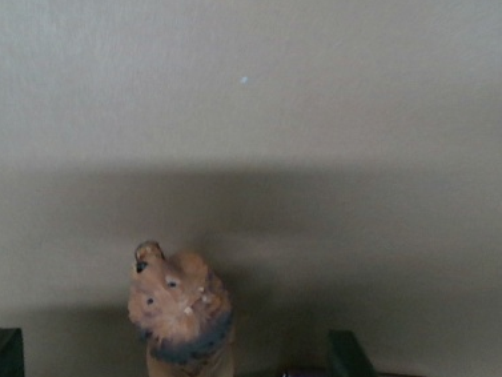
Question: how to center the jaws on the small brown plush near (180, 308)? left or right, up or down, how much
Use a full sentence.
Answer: Centering the claw on the small brown plush means moving it 0.002 m to the right and 0.015 m up.

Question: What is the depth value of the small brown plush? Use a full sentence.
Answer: The small brown plush has a depth from the camera of 0.153 m.

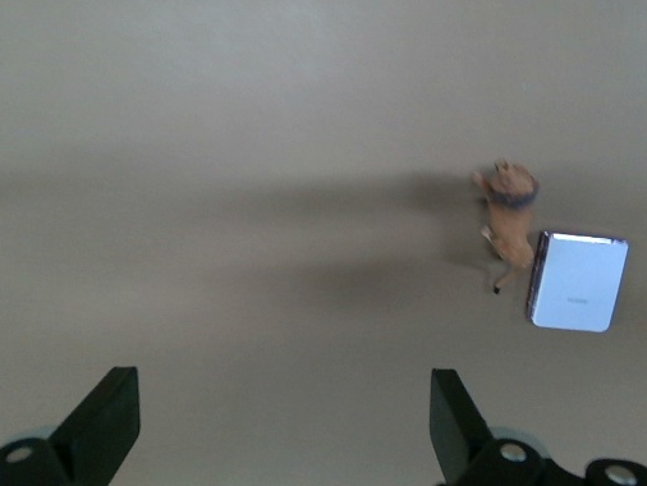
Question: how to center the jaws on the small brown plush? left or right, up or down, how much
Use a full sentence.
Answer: Centering the claw on the small brown plush means moving it 0.153 m to the right and 0.046 m up.

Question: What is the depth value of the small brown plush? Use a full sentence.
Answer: The small brown plush has a depth from the camera of 0.366 m.

